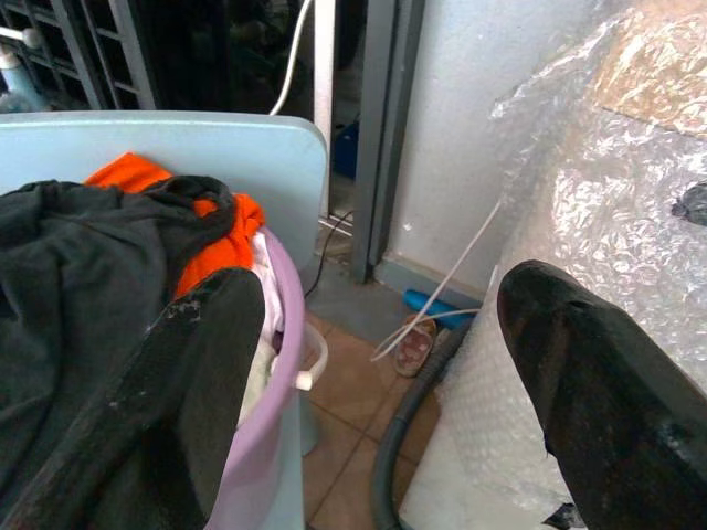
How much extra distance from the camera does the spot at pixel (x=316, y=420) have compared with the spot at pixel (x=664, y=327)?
668 mm
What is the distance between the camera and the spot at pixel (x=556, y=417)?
80 mm
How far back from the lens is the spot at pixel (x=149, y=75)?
1037 mm
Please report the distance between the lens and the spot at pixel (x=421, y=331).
981 mm
